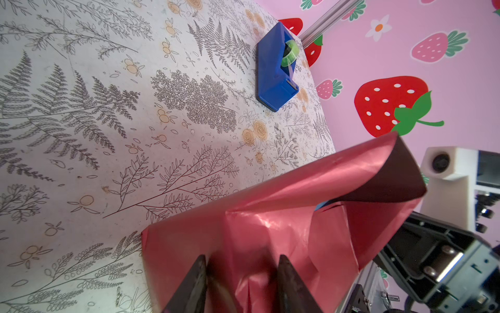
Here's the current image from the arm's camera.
How far across, left or right, is the bright-blue tape dispenser from the jaws (cm)? Roughly is fine. Reply in plain English.
Answer:
The left-right offset of the bright-blue tape dispenser with respect to the end effector is 7 centimeters right.
how much up/down does the arm need to go, in the end effector's frame, to face the bright-blue tape dispenser straight on
Measure in cm. Roughly is fine. Reply in plain English.
Answer:
For the arm to point straight at the bright-blue tape dispenser, its up/down shift in the gripper's own frame is 8 centimeters up.
Tell me how much farther the gripper must advance to line up with the bright-blue tape dispenser. Measure in cm. Roughly is fine. Reply in plain English.
Answer:
Measured along the approach axis, the fingertips are short of the bright-blue tape dispenser by 31 centimeters.
